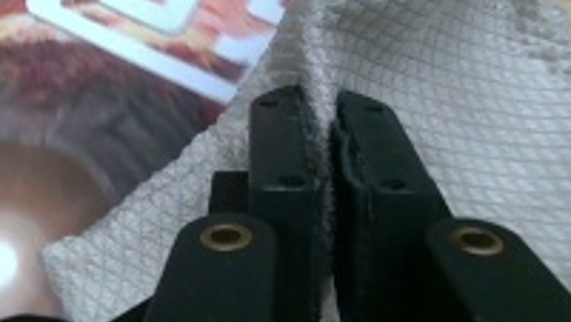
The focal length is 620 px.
Operator: How much more remote from the camera is the surface at (475,186) than the surface at (284,263)? Give it in m. Just the number.
Robot: 0.032
Operator: Okay, the surface at (495,35) versus the surface at (252,27): which one's closer to the camera?
Robot: surface at (495,35)
Operator: Depth estimate for the grey cloth seen at (518,109), please. Give it in m. Just the number.
Robot: 0.112
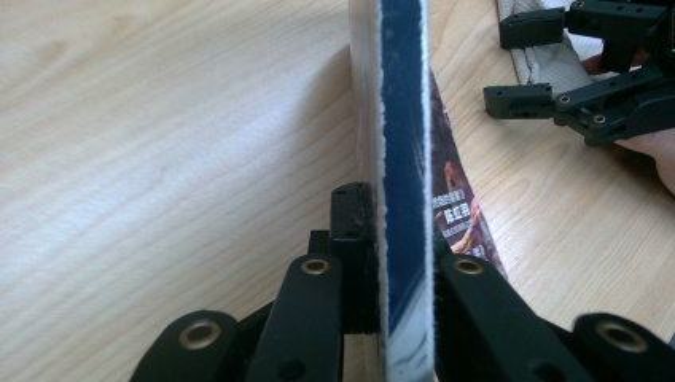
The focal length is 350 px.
Operator: Okay, the magazine seen at (401,159) versus the surface at (250,129): which one's closer to the camera?
Robot: magazine seen at (401,159)
Operator: Depth estimate for the surface at (121,247), please. Give it in m. Just the number.
Robot: 0.167
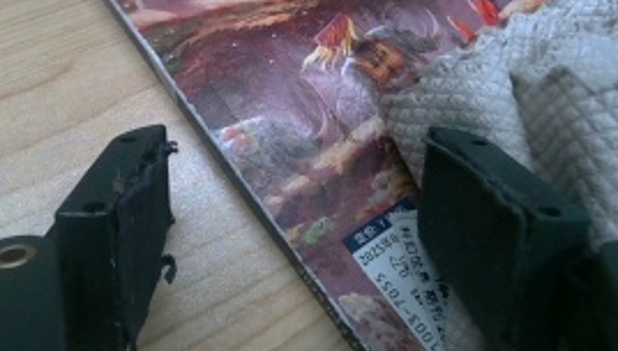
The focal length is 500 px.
Operator: Okay, the surface at (340,10) versus the bunched cloth seen at (568,116): which one's closer to the camera?
Robot: bunched cloth seen at (568,116)
Operator: Depth estimate for the surface at (513,250), please. Give it in m. Just the number.
Robot: 0.072
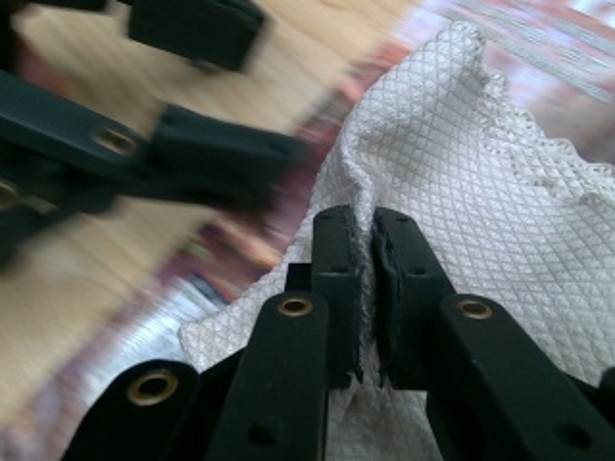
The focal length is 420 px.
Operator: Okay, the surface at (110,438) versus the surface at (368,256): which one's closer to the camera?
Robot: surface at (110,438)
Operator: Depth estimate for the cloth seen at (537,239), please. Give it in m. Just the number.
Robot: 0.095
